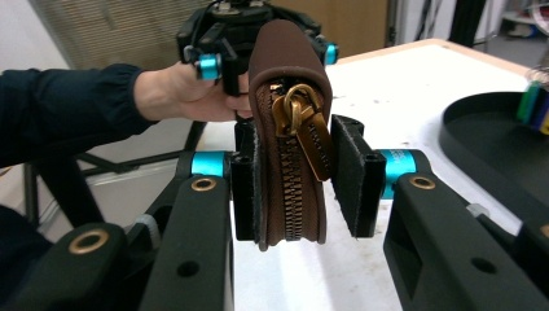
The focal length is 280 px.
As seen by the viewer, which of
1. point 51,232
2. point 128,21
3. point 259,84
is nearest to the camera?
point 259,84

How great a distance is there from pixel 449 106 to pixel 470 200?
0.442 feet

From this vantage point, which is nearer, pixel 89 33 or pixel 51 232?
pixel 51 232

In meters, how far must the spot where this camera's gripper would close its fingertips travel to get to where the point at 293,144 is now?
0.016

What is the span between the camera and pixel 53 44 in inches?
72.07

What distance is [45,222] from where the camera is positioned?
1.296 metres

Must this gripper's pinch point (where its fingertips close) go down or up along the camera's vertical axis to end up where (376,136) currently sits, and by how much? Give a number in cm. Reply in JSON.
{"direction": "up", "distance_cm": 3.1}

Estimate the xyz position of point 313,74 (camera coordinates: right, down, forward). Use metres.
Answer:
(0.013, -0.027, 0.096)

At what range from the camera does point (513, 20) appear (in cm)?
219.6

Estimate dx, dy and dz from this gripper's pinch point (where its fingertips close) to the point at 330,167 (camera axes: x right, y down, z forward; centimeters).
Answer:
(1.2, -0.2, -1.0)

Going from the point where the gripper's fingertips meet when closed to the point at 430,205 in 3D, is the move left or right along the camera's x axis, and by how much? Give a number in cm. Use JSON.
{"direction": "right", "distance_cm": 2.8}

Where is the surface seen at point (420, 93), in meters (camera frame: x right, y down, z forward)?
(0.231, -0.097, 0.444)

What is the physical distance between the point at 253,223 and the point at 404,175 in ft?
0.151

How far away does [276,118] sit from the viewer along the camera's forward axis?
9.5cm

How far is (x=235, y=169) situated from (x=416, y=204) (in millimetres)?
47

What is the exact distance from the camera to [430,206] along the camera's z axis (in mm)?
65

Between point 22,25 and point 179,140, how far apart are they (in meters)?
1.115

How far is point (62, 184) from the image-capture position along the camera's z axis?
1.503ft

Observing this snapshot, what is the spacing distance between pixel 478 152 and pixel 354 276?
213mm

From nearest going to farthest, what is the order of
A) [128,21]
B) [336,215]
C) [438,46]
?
[336,215] < [438,46] < [128,21]

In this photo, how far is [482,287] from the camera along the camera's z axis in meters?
0.045

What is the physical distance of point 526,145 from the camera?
12.22 inches

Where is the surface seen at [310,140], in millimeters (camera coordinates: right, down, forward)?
(12, -5, 98)

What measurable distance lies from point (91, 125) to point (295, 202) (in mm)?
371

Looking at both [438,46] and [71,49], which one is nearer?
[438,46]

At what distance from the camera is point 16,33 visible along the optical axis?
1.613 m

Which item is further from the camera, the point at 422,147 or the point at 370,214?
the point at 422,147
